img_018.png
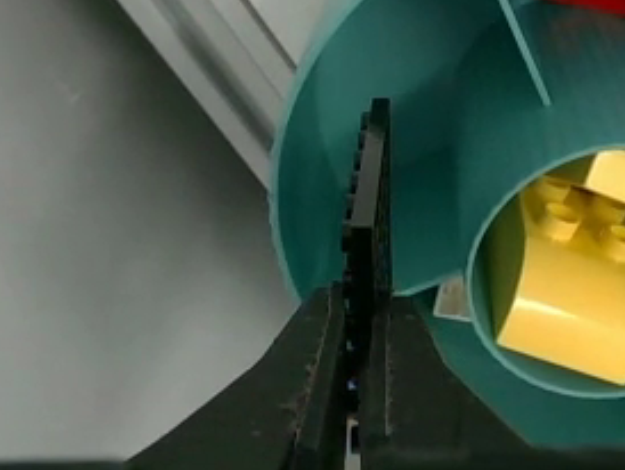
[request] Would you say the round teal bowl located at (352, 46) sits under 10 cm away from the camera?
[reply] no
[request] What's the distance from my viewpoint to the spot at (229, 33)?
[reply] 31.6 cm
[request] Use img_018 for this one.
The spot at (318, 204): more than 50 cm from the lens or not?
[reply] no
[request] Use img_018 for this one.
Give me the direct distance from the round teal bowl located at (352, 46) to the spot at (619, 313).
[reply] 11.0 cm
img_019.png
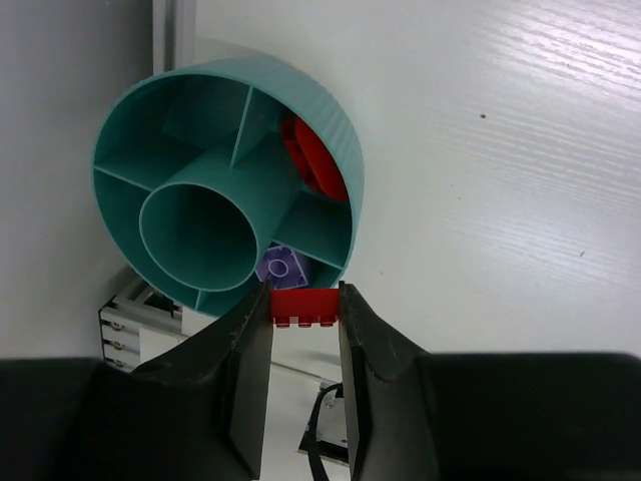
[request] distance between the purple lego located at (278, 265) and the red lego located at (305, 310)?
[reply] 11.3 cm
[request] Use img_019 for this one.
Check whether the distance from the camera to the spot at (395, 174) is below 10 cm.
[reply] no
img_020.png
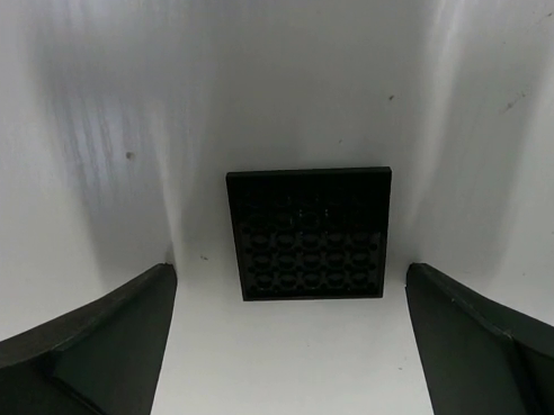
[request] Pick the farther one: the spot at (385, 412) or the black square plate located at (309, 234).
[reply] the spot at (385, 412)
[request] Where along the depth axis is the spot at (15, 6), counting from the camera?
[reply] 11.1 cm
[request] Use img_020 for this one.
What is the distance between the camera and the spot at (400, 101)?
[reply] 11.7 cm
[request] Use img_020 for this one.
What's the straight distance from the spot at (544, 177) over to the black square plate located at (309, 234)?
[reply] 7.1 cm
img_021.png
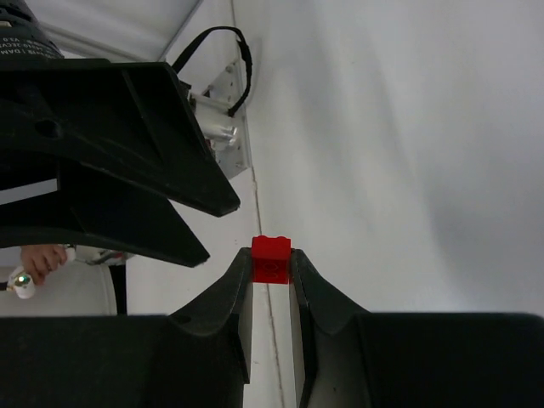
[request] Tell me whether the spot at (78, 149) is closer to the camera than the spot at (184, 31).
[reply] yes
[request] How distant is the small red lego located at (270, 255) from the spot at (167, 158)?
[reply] 6.6 cm
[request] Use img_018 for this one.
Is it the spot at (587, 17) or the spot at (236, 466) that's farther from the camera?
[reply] the spot at (587, 17)
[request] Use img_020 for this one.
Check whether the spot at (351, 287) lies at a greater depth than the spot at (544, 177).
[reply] yes
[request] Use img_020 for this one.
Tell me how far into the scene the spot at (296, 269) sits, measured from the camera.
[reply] 14.7 cm
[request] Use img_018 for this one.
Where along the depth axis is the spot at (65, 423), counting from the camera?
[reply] 28.1 cm
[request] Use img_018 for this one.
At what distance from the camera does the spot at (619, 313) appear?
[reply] 18.6 cm
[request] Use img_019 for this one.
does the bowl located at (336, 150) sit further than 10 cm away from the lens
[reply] yes
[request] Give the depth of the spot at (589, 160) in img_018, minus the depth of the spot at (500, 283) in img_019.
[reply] -14.2 cm
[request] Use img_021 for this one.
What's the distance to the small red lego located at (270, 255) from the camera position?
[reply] 13.5 cm
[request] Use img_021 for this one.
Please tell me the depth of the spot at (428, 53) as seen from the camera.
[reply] 32.0 cm
